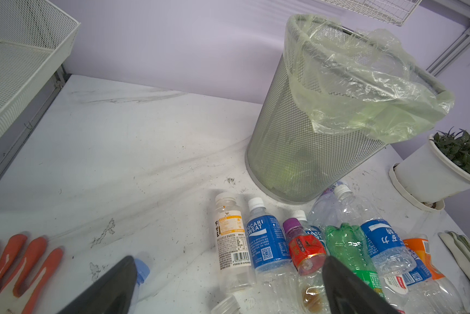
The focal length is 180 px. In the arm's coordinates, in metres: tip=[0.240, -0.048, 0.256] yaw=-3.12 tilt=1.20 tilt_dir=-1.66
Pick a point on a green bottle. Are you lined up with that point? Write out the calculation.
Green bottle: at (346, 239)
Where the gripper would land, going straight down: (186, 312)
Offset right in the image ≈ 0.238 m
Offset up in the image ≈ 0.084 m
Image right, in the arm's axes = (cos(yaw), sin(yaw)) = (cos(-3.12), sin(-3.12)) = (-1.000, -0.022)
Image up, in the arm's axes = (-sin(yaw), cos(yaw)) = (0.022, -1.000)
Move = offset right * image right + offset up * image up = 0.238 * (-1.000, -0.022) + 0.084 * (0.022, -1.000) = (-0.236, -0.089) m
Goal = tip + move = (0.240, -0.048) + (-0.236, -0.089) = (0.004, -0.137) m
Length of the move = sqrt((-0.236)^2 + (-0.089)^2) = 0.252 m
Lined up (within 0.02 m)? 0.252 >= 0.02, so no
